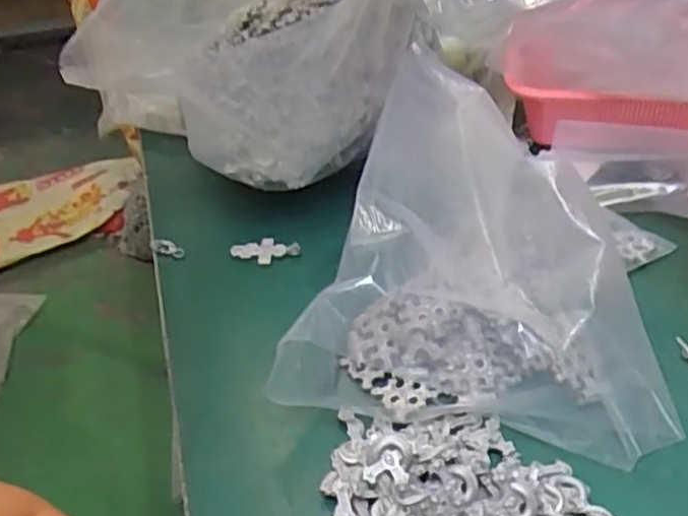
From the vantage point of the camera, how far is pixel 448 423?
44.4cm

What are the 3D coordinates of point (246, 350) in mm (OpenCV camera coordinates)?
(-73, 70, 523)

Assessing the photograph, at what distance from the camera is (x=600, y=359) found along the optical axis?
0.46 m

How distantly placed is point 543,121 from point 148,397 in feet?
3.58

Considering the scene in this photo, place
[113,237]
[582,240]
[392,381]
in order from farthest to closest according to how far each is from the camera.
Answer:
[113,237] > [392,381] > [582,240]

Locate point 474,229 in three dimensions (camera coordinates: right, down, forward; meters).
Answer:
(0.101, -0.022, 0.537)

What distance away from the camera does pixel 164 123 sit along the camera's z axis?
777mm

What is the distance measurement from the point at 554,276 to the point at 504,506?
5.74 inches

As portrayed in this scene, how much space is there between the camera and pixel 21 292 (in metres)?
1.80

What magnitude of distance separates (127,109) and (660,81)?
0.56 meters

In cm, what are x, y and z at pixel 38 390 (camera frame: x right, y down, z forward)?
(-67.1, 29.0, 153.1)

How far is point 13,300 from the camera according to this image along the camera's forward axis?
5.790ft

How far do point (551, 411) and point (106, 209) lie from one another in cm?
166.9

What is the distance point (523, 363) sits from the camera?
0.47 meters

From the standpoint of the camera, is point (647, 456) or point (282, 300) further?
point (282, 300)

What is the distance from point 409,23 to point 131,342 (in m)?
1.15

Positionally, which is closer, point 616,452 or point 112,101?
point 616,452

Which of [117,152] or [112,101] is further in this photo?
[117,152]

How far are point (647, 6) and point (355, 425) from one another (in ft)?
1.42

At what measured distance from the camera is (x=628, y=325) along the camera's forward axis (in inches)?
17.80

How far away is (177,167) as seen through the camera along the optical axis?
2.376ft

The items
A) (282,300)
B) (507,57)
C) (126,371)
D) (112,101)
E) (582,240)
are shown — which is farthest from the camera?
(126,371)

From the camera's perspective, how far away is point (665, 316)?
0.52 meters
